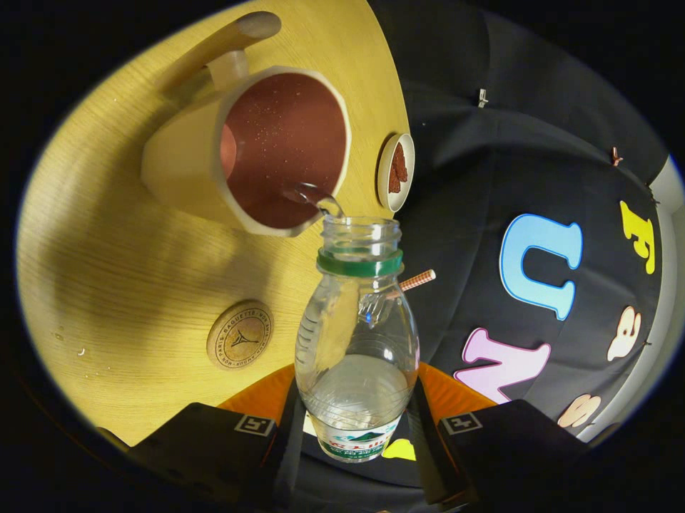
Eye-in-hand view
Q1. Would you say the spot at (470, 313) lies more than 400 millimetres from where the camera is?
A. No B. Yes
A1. B

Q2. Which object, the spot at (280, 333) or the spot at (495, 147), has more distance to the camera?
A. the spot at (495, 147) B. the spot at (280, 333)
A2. A

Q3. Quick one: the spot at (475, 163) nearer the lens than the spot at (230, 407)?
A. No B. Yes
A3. A

